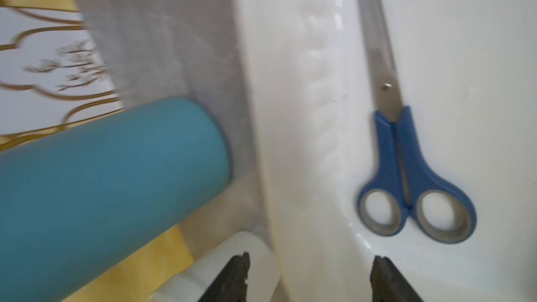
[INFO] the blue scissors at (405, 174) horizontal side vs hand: right
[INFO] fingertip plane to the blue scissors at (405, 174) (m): 0.06
